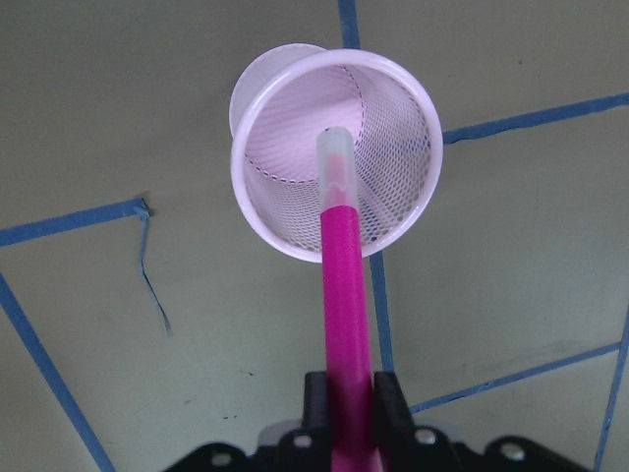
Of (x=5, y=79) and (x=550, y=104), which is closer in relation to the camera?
(x=5, y=79)

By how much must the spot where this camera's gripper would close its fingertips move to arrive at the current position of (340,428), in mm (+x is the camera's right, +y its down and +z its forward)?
(-4, 2, -17)

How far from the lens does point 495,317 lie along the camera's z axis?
15.24 inches

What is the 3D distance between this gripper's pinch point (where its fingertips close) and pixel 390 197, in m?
0.104

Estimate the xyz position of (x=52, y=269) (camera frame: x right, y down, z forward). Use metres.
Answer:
(-0.164, 0.021, 0.283)

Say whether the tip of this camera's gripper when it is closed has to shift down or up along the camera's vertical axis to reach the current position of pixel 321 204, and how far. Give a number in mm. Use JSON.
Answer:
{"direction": "up", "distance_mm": 70}

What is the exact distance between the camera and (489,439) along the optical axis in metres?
0.462

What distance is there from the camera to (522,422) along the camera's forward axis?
0.461 meters

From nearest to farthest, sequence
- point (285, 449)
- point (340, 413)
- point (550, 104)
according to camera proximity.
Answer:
point (285, 449), point (340, 413), point (550, 104)

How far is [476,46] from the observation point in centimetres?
28.1

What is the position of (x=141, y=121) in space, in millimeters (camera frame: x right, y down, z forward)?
(-99, -64, 257)

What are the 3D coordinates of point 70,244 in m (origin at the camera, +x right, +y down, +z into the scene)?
(-0.150, 0.005, 0.279)

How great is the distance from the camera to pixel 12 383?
1.025 feet

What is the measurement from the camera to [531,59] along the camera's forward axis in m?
0.292

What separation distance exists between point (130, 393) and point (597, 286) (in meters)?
0.394

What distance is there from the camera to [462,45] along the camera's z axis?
0.915 ft

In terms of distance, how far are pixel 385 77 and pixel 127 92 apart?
0.468 feet

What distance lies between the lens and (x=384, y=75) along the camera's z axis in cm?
19.8

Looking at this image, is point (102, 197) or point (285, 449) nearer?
point (285, 449)

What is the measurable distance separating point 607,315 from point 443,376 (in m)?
0.163

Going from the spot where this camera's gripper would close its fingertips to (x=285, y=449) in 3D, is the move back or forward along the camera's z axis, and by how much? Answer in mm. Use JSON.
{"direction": "back", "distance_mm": 50}

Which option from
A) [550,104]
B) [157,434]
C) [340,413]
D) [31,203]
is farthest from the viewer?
[157,434]

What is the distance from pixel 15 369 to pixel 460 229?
12.85 inches

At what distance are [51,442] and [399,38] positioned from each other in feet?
1.226

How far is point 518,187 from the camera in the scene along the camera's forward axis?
33.4cm

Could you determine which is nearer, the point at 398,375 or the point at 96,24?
the point at 96,24

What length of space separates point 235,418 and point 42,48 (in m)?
0.290
